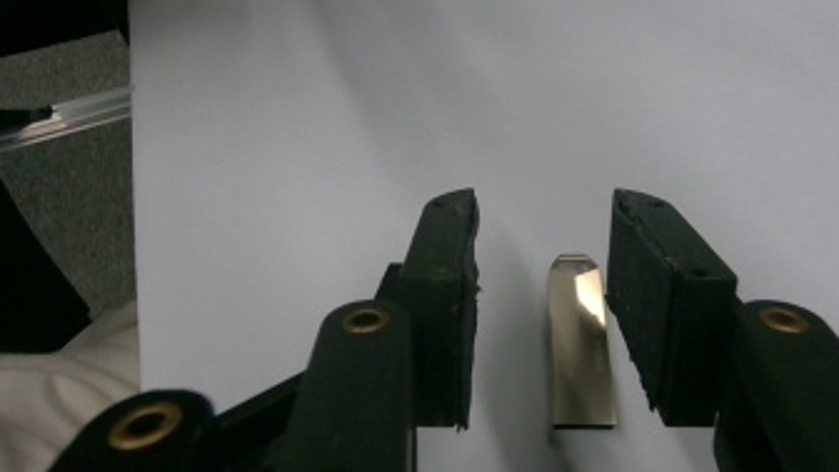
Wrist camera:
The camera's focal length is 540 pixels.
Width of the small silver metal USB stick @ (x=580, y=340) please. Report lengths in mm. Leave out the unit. 13
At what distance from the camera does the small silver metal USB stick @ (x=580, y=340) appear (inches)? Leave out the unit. 4.6
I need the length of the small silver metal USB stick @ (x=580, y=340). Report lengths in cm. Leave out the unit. 3.9
